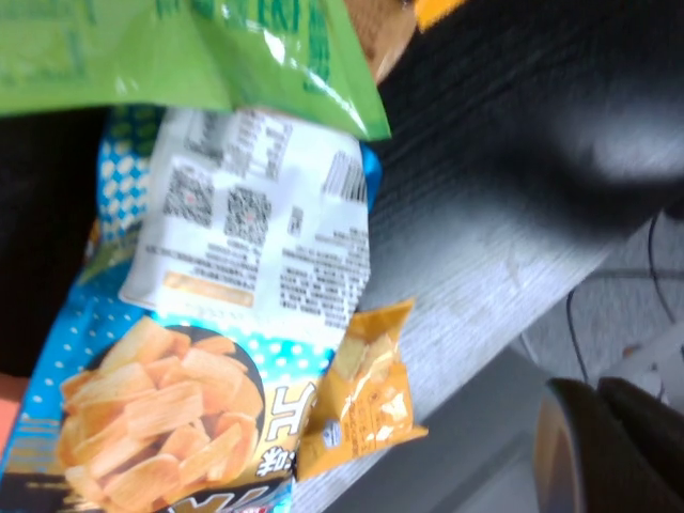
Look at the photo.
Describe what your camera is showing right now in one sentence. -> Several colourful snack packets, including a blue one picturing golden-brown pieces and a shiny green one, lie on a dark surface, with part of a dark gripper at the lower right.
Can you tell me whether the small yellow pack at (363,390) or the blue chips bag at (161,406) is closer to the camera? -> the blue chips bag
Which one is closer to the lens, the spot at (580,331) or the spot at (299,289), in this image? -> the spot at (299,289)
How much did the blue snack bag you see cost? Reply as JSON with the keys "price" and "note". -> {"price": null, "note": "I can't tell what it cost from the photo."}
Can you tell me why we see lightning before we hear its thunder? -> Light travels much faster than sound, so the flash reaches us first.
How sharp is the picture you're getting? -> Somewhat blurry.
